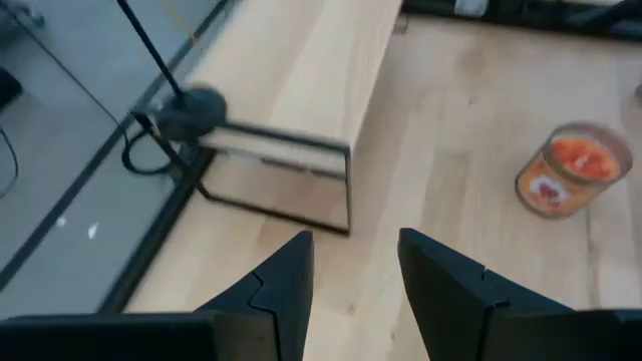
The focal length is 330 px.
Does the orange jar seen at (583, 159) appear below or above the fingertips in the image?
The orange jar seen at (583, 159) appears above the fingertips in the image.
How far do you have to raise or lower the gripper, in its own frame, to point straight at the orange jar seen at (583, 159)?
For the arm to point straight at the orange jar seen at (583, 159), its up/down shift in the end effector's frame is 3.7 centimeters down.
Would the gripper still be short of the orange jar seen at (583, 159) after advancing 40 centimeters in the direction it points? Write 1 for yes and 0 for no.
0
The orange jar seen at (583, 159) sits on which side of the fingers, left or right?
The side of the gripper that the orange jar seen at (583, 159) is on is the right.
